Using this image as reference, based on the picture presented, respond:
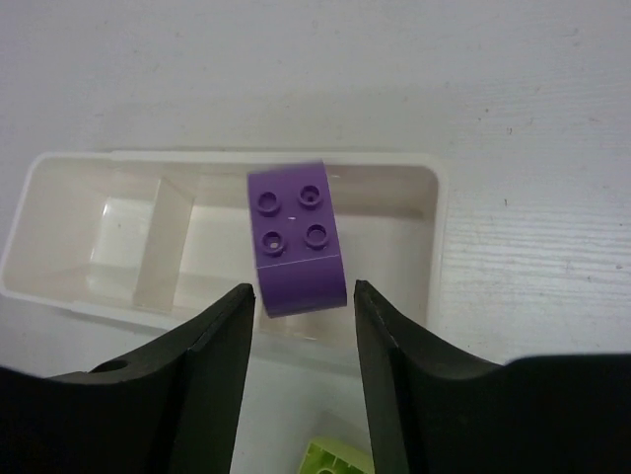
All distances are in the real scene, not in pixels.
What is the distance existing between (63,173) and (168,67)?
0.127 m

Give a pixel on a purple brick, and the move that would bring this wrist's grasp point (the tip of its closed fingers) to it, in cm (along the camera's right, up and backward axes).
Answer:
(297, 238), offset (-0.2, 2.0, 0.5)

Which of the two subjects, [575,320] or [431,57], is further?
[431,57]

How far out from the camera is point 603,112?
8.48 inches

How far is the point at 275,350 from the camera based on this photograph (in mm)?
244

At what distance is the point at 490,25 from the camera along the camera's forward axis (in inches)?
9.74

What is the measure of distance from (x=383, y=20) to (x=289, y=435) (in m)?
0.282

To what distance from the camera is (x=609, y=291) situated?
196 millimetres

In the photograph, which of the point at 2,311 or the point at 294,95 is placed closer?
the point at 294,95

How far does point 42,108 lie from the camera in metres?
0.369

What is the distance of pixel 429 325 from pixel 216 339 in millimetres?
97

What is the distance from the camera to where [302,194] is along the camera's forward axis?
0.486 feet

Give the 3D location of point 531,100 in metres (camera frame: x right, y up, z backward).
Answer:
(0.127, 0.083, -0.229)

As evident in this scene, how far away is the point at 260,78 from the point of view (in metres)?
0.295

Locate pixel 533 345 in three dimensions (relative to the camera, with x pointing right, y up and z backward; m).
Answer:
(0.113, -0.055, -0.202)

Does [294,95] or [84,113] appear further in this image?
[84,113]

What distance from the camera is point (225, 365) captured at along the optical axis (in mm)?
105

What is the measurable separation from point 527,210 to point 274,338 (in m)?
0.155
